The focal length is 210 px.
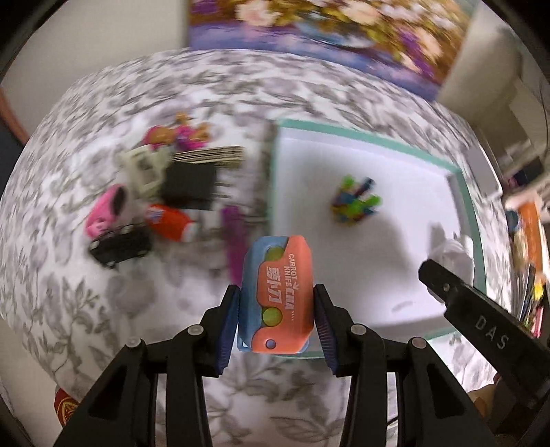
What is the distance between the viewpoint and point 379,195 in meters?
0.221

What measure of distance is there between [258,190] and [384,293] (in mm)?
166

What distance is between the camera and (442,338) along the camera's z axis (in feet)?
0.579

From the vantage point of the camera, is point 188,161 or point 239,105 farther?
point 239,105

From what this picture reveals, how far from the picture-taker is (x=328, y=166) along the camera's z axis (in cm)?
22.6

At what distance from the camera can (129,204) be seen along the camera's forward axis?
196mm

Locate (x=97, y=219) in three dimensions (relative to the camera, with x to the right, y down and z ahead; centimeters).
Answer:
(-17.1, -1.6, 15.2)

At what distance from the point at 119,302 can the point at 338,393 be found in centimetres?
23.3

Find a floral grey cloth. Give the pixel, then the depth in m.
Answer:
(103, 309), 0.159 m

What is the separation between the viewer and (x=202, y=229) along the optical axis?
0.195 metres

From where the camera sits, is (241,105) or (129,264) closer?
(129,264)

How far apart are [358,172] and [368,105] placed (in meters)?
0.165

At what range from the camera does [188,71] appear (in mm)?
282

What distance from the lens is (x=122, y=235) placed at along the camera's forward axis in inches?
6.03

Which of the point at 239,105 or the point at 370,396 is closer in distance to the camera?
the point at 370,396

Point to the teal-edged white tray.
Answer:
[275, 179]

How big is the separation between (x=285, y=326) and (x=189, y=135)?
0.699 feet

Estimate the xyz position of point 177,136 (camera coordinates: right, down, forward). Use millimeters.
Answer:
(-106, -110, 197)

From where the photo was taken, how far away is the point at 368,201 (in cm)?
17.2
